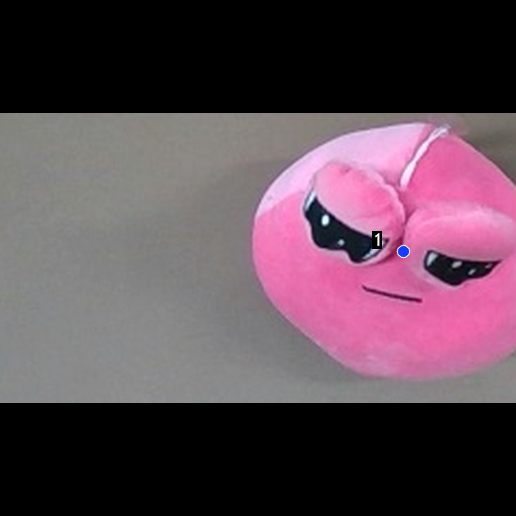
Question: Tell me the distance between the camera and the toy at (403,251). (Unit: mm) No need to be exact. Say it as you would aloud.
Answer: four hundred forty-seven millimetres

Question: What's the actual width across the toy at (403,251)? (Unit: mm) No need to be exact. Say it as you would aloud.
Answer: one hundred seventy-two millimetres

